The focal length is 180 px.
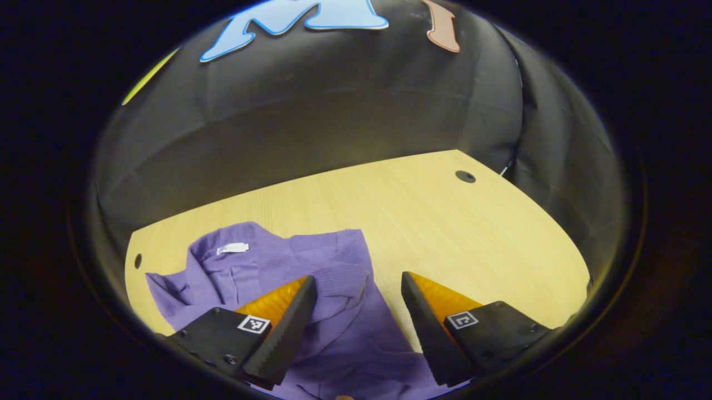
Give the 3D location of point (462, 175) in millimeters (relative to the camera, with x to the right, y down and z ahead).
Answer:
(278, -82, 395)

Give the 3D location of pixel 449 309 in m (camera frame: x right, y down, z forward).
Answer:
(0.057, 0.072, 0.078)

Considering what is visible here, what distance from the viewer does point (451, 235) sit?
0.833 ft

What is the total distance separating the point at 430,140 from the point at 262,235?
1.619 ft

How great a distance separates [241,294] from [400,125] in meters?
0.502

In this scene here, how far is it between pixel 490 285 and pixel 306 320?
0.796ft

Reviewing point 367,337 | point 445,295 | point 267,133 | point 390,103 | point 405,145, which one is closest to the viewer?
point 445,295

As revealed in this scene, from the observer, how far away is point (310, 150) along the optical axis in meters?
0.371

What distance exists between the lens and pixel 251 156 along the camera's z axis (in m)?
0.323

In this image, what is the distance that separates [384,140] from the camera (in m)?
0.414

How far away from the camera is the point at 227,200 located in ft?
1.147

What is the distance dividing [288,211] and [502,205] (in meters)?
0.458

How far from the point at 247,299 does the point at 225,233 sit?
0.419ft

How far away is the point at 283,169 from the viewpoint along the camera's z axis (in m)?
0.375

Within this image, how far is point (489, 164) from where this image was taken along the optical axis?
62.4 cm

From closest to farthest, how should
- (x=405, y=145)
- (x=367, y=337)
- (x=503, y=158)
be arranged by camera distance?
1. (x=367, y=337)
2. (x=405, y=145)
3. (x=503, y=158)

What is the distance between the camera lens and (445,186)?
0.362m

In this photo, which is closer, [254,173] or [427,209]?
[427,209]

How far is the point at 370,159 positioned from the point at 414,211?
20.9cm

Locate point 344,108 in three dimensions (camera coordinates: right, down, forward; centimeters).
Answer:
(-2.3, -22.9, 32.4)

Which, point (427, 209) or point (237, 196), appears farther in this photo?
point (237, 196)

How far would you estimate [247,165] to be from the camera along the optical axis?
33.1 centimetres

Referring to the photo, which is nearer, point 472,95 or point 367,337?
point 367,337
